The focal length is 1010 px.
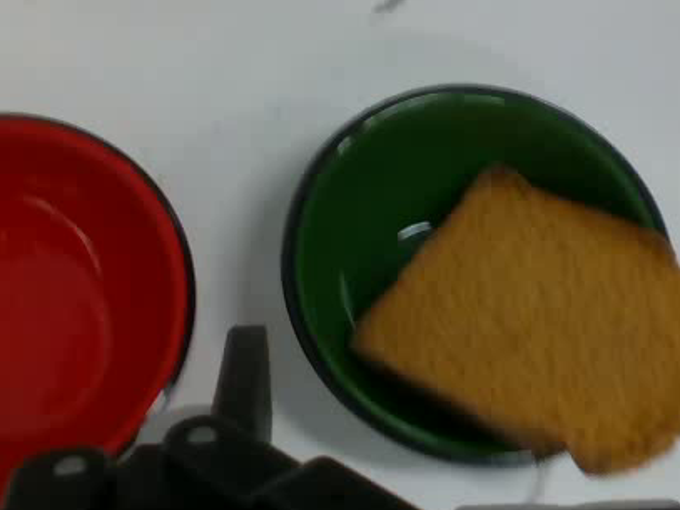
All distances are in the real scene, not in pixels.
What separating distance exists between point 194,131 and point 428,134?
0.304ft

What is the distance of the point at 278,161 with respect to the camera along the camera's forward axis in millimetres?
379

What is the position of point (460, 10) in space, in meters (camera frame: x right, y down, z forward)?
(0.049, -0.099, 0.410)

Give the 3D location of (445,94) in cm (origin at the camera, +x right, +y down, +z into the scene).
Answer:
(3.5, -5.3, 33.4)

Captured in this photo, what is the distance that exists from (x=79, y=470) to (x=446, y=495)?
0.791 ft

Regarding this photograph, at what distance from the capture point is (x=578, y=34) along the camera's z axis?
1.355 feet

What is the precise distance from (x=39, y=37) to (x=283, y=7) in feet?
0.31

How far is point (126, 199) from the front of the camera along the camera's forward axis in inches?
12.59

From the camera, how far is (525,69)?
404 millimetres

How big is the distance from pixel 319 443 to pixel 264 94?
0.13m

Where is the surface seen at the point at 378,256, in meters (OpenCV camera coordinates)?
(0.013, 0.001, 0.354)

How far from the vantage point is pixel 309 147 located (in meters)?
0.38

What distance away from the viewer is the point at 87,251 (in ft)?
1.12

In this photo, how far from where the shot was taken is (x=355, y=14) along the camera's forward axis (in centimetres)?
40.5

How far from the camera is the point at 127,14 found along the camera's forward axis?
392mm

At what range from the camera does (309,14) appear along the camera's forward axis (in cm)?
40.2

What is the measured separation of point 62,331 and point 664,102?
247 millimetres

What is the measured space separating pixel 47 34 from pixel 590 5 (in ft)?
0.72
